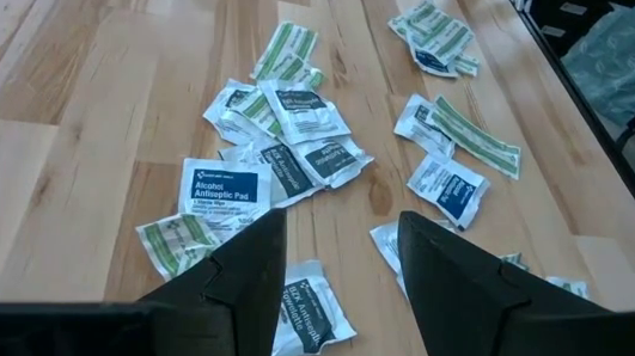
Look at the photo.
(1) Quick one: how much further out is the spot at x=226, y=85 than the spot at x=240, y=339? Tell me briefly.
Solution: Something like 212 millimetres.
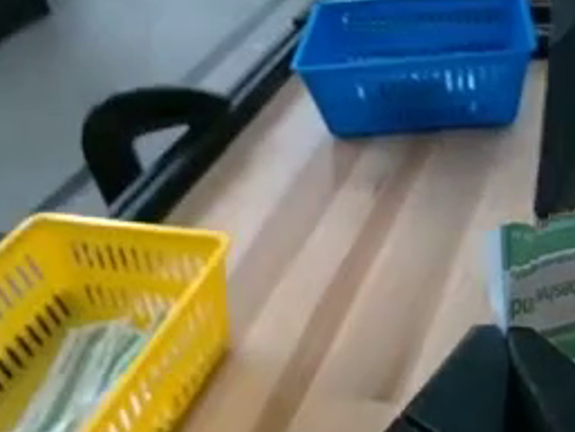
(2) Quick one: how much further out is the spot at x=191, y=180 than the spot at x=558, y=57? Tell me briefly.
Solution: Something like 348 millimetres.
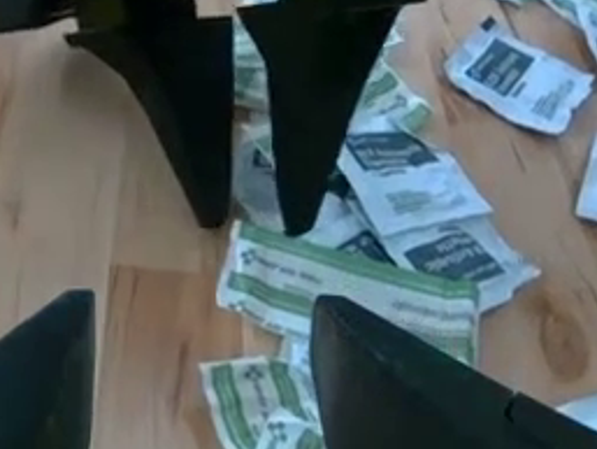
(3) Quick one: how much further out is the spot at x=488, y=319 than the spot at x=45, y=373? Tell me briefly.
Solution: Something like 196 millimetres.
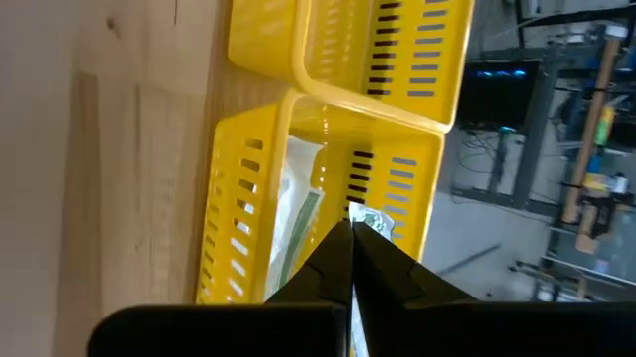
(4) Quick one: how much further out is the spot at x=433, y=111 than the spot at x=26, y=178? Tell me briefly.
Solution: Something like 73 millimetres.
